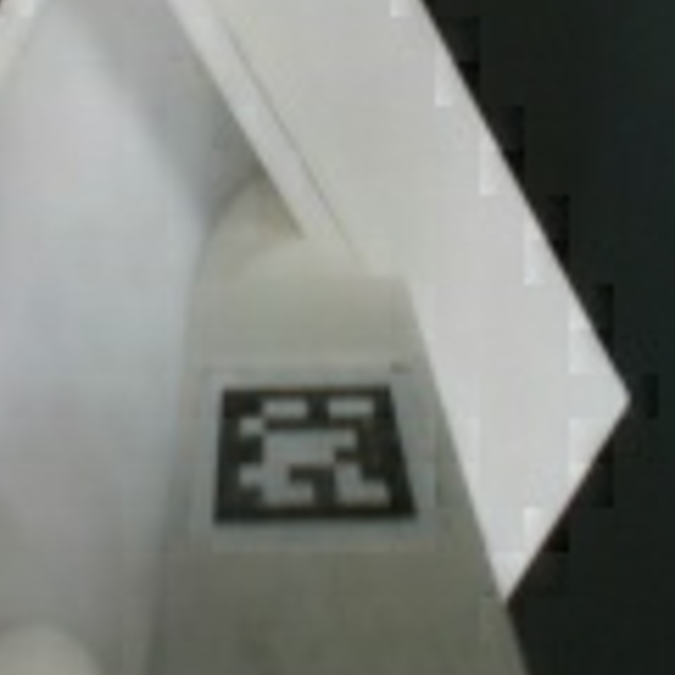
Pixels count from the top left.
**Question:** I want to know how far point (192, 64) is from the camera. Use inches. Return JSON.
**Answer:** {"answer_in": 5.7}

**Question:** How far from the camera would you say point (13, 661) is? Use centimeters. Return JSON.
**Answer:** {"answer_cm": 15.5}

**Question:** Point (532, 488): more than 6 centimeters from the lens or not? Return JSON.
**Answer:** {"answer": true}

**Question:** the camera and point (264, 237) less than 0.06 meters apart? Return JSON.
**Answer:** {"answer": false}

